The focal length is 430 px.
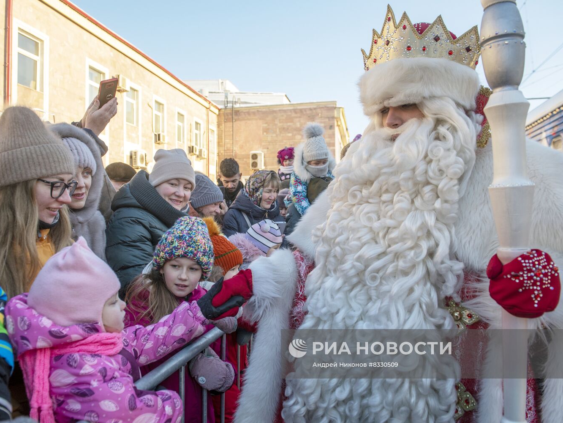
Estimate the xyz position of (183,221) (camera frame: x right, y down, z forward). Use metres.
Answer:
(-0.54, 0.05, 2.35)

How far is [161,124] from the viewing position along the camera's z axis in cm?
1764

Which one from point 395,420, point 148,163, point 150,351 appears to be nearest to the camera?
point 395,420

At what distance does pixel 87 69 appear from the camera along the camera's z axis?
12.7m

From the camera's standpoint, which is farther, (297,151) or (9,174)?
(297,151)

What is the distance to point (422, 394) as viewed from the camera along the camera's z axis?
145 cm

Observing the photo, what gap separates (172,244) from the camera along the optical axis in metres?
2.19

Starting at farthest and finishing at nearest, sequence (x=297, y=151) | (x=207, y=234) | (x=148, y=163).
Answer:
(x=148, y=163) > (x=297, y=151) > (x=207, y=234)

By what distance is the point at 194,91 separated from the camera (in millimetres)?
20463

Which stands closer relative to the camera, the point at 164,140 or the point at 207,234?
the point at 207,234

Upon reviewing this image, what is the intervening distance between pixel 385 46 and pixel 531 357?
1.39 m

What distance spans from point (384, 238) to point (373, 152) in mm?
381

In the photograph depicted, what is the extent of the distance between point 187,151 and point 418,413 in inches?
774

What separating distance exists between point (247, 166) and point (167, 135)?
641cm

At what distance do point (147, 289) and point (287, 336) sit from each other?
2.79ft

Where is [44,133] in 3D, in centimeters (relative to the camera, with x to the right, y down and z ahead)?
(-110, -36, 200)

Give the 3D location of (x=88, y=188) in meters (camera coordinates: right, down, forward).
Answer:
(-1.14, -0.14, 2.52)

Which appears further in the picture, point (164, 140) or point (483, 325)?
point (164, 140)

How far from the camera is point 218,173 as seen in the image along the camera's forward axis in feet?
74.6

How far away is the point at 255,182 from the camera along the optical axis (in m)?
4.31

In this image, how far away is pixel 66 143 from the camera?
7.93 feet

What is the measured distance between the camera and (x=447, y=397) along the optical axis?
144cm

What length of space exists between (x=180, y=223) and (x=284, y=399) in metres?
1.07
